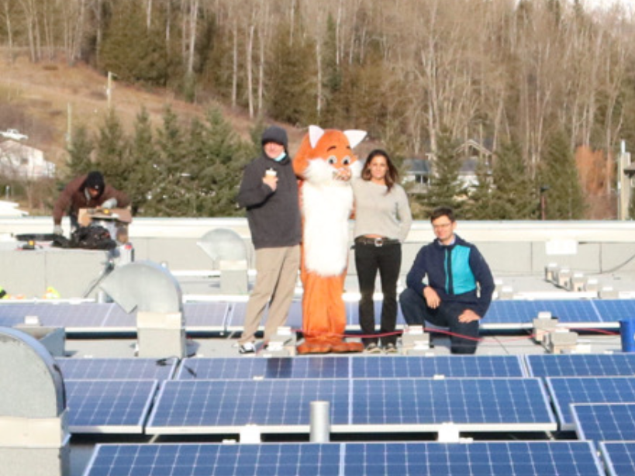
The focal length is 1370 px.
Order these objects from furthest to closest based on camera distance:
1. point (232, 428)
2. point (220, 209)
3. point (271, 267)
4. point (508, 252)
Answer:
1. point (220, 209)
2. point (508, 252)
3. point (271, 267)
4. point (232, 428)

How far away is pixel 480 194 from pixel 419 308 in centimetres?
4889

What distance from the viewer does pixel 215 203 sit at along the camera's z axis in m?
58.5

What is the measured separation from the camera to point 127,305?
10.3m

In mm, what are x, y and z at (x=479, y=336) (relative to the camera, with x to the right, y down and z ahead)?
(1504, 910, 12704)

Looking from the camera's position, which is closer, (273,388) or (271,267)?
(273,388)

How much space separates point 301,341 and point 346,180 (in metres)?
1.43

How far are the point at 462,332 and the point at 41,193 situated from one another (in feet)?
208

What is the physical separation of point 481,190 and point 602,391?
2073 inches

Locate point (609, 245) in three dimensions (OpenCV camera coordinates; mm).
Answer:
(5009, 126, 23417)

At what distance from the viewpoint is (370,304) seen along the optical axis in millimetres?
11648

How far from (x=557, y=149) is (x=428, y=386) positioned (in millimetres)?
64356

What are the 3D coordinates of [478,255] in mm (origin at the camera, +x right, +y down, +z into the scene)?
(1359, 147, 11537)

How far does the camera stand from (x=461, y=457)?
6.51 m

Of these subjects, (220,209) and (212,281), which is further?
(220,209)

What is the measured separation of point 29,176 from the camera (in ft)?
259

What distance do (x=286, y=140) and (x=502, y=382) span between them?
11.0 feet

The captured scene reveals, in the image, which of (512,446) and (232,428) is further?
(232,428)

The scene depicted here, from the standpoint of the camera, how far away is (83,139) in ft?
192

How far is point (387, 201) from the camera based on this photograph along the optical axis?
37.2ft

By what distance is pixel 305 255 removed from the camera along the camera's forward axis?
1121 centimetres

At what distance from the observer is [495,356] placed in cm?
968

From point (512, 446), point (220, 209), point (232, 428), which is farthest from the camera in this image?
point (220, 209)
